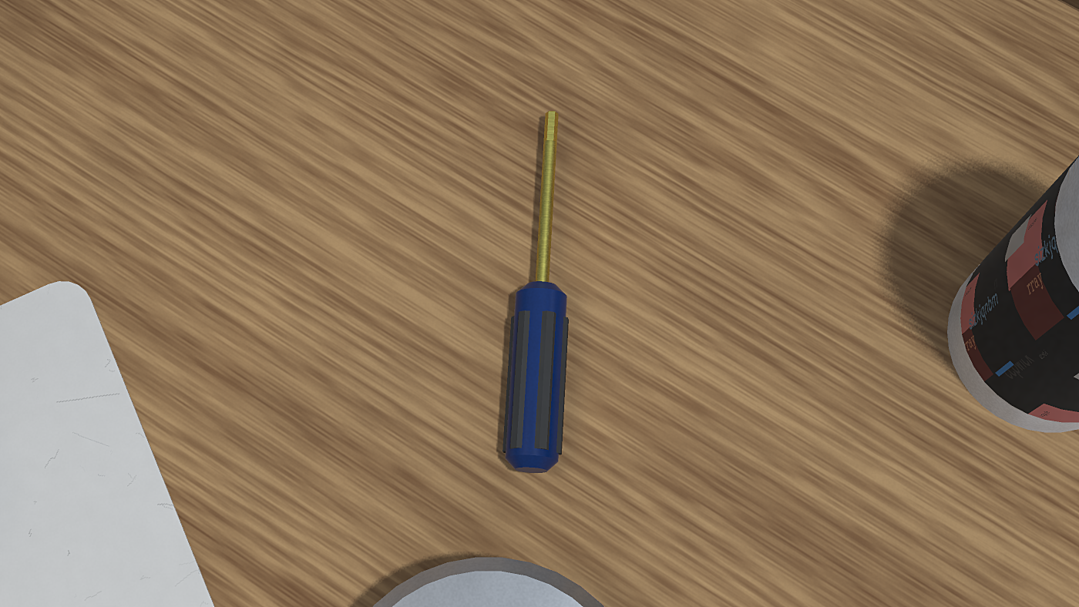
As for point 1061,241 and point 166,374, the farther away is point 166,374.
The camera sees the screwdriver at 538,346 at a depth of 16 inches.
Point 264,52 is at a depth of 18 inches.
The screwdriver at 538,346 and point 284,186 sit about 4 inches from each other.
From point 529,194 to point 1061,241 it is 7 inches.
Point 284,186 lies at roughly 17 inches from the camera.
